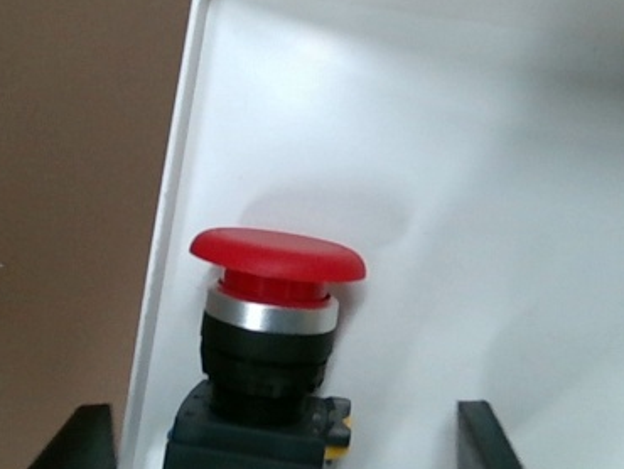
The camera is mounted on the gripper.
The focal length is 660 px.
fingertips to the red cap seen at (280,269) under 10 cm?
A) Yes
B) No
A) Yes

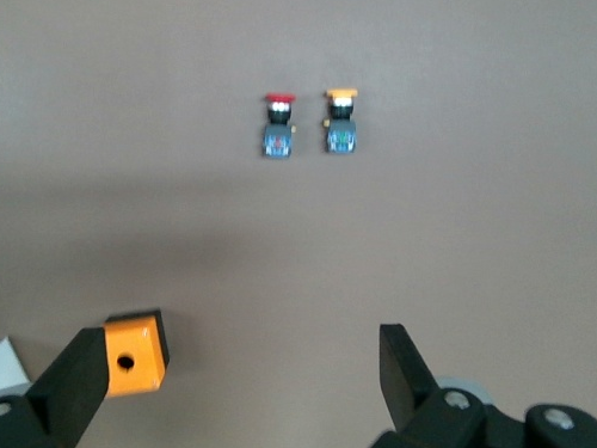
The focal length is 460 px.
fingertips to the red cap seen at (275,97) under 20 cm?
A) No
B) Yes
A) No

